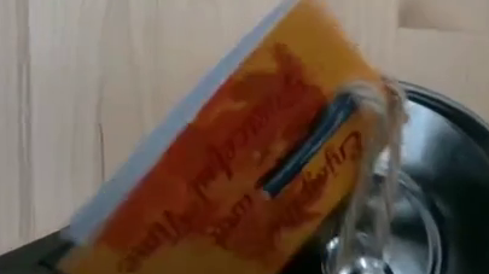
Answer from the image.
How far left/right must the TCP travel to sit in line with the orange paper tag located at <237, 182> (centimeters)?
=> 2.0 centimeters left
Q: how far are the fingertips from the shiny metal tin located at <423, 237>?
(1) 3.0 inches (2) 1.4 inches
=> 2
